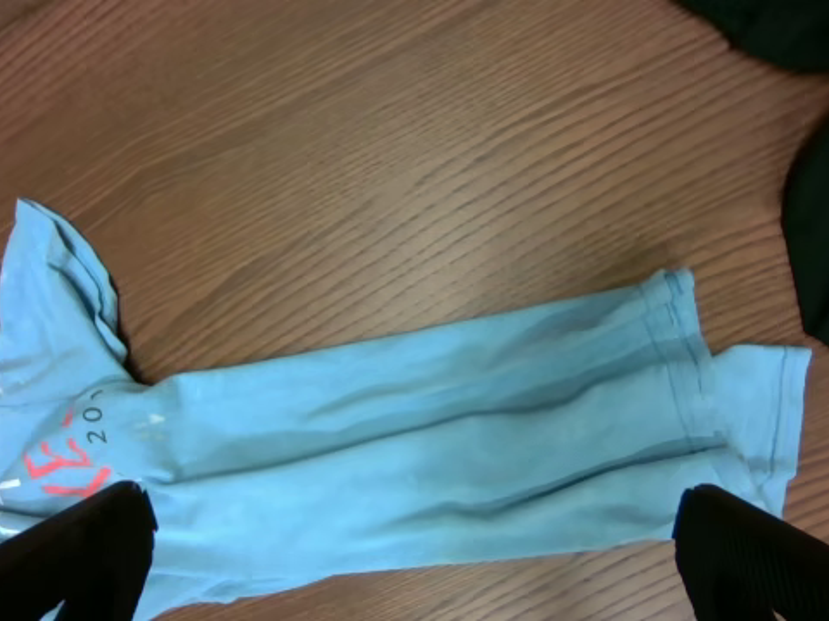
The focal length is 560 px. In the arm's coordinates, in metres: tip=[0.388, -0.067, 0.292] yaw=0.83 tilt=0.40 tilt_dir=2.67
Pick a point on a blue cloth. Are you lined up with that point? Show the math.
Blue cloth: at (505, 437)
Going straight down, the gripper lands at: (463, 338)
Error right in the picture ≈ 0.030 m
Error up in the picture ≈ -0.069 m
Picture right, in the arm's axes = (cos(yaw), sin(yaw)) = (cos(0.83), sin(0.83)) = (0.675, 0.738)
Picture up, in the arm's axes = (-sin(yaw), cos(yaw)) = (-0.738, 0.675)
Move = error right * picture right + error up * picture up = 0.030 * (0.675, 0.738) + (-0.069) * (-0.738, 0.675) = (0.071, -0.024) m
New position = tip + move = (0.388, -0.067) + (0.071, -0.024) = (0.459, -0.091) m
Distance to move = sqrt(0.071^2 + (-0.024)^2) = 0.075 m
Lined up (within 0.02 m)? 0.075 >= 0.02, so no
